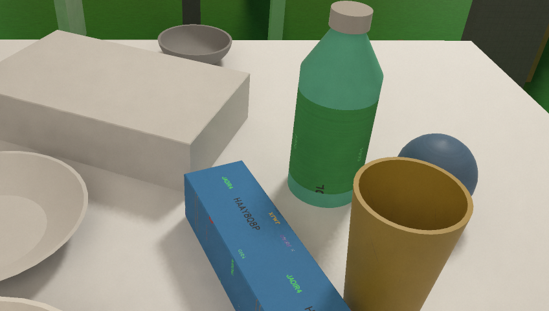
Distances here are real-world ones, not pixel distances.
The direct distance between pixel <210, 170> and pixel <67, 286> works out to thirteen centimetres.
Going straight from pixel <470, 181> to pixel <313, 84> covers fourteen centimetres.
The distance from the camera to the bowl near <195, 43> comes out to sixty-six centimetres.
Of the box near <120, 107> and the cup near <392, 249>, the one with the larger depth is the box.
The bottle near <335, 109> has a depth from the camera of thirty-nine centimetres.
